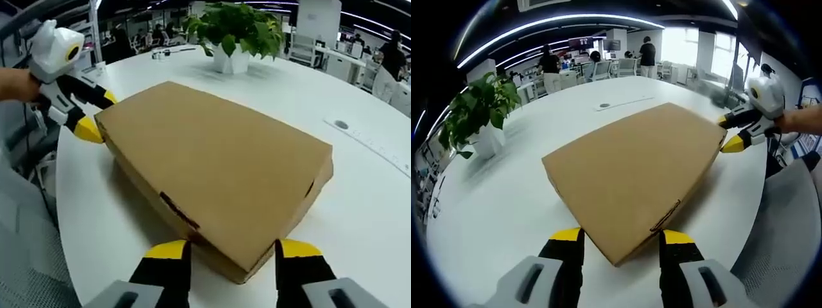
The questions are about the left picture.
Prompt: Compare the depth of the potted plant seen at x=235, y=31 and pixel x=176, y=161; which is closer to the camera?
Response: pixel x=176, y=161

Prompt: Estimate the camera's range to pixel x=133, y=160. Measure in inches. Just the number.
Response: 6.2

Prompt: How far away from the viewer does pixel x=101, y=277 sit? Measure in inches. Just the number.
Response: 5.9

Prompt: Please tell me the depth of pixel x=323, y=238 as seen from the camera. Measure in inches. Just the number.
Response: 6.6

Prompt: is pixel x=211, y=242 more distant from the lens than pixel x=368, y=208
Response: no

